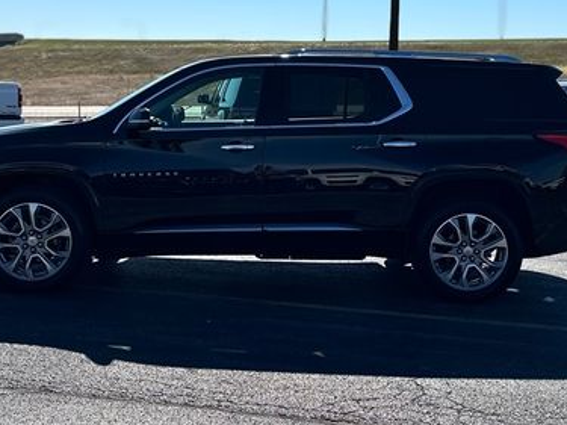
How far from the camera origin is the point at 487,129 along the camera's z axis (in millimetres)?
7258

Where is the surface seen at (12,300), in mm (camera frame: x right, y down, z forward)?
(-2037, 660, 7026)

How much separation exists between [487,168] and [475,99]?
22.7 inches

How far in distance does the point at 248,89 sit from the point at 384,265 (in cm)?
244

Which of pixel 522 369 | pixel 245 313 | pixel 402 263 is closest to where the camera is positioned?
pixel 522 369

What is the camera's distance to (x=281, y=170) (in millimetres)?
7046

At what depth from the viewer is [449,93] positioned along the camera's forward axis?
728 centimetres

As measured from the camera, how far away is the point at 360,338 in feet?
20.3

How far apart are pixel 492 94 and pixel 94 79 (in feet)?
203

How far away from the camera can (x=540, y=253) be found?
7378mm

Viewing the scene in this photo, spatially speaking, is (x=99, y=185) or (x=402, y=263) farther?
(x=402, y=263)

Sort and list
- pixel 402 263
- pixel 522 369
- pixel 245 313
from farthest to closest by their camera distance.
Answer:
pixel 402 263, pixel 245 313, pixel 522 369

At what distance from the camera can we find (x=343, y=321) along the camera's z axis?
259 inches

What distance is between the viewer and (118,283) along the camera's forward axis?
7.66 metres

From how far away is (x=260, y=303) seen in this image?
23.2 ft

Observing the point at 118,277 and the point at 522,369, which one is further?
the point at 118,277

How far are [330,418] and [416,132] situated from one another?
302cm

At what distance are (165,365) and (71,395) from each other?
2.25ft

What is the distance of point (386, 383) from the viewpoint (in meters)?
5.29

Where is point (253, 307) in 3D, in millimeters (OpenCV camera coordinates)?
(-224, 702, 6921)

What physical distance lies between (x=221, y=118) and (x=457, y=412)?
10.6 ft

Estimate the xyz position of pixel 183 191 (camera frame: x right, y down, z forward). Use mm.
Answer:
(-752, -160, 7032)

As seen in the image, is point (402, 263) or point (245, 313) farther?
point (402, 263)
